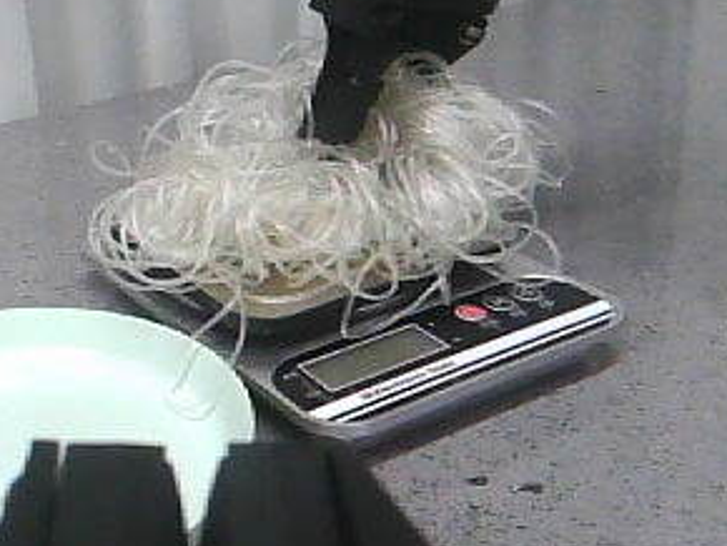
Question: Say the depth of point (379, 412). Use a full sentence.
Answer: Seen from the camera, point (379, 412) lies at a depth of 421 millimetres.

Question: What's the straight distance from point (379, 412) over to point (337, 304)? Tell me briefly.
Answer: Straight-line distance, point (379, 412) to point (337, 304): 62 millimetres.

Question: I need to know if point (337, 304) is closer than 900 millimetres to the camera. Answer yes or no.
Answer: Yes.

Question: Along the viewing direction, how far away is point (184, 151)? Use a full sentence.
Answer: The camera sees point (184, 151) at a depth of 487 millimetres.

